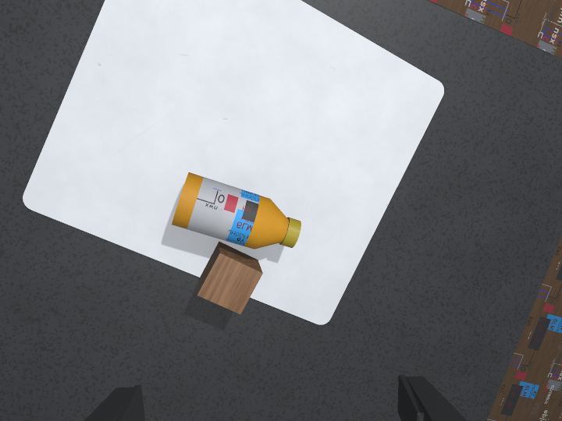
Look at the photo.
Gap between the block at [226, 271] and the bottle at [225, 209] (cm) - 0.9 cm
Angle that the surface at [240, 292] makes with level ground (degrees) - 0°
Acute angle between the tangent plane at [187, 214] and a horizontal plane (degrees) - 19°
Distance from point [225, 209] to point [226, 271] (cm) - 6.4 cm
